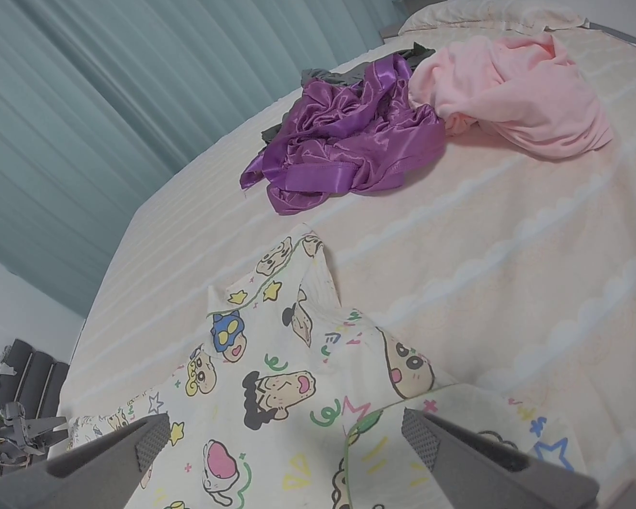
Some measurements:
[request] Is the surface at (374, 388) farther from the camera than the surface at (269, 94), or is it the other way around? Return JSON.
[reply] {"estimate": "surface at (269, 94)"}
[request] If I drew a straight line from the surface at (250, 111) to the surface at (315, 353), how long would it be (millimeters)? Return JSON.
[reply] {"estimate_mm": 1401}
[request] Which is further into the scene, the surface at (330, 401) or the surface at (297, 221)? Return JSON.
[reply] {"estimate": "surface at (297, 221)"}
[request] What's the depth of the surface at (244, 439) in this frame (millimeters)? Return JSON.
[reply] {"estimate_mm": 143}
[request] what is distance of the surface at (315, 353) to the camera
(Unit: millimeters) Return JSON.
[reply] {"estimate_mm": 162}
